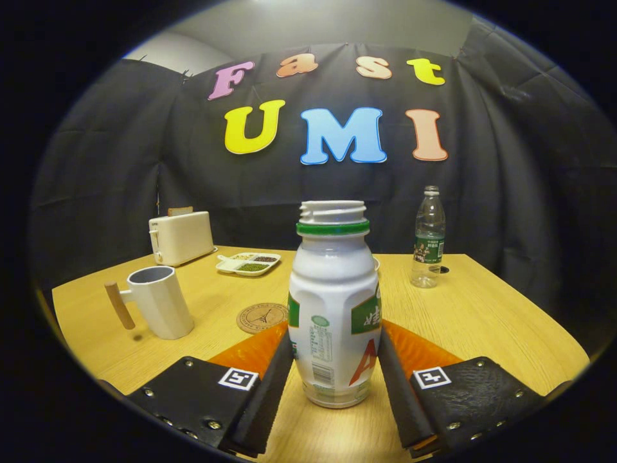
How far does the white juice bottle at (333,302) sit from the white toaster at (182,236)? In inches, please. approx. 26.8 in
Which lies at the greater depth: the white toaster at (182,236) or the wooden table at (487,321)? the white toaster
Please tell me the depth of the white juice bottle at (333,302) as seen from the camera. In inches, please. approx. 3.7 in
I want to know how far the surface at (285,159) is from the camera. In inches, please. approx. 34.4 in
